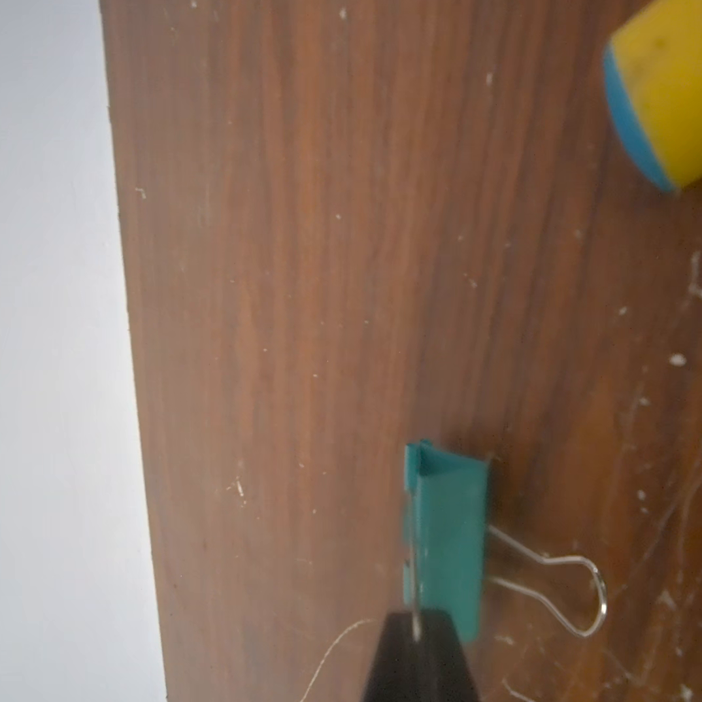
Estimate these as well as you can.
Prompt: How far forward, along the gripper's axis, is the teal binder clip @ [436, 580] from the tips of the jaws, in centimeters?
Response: 2.6

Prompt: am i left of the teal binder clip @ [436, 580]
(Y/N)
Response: Y.

